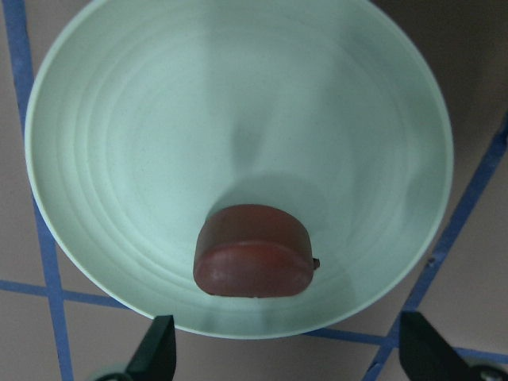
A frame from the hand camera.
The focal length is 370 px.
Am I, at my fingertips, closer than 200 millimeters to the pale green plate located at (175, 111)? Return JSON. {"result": true}
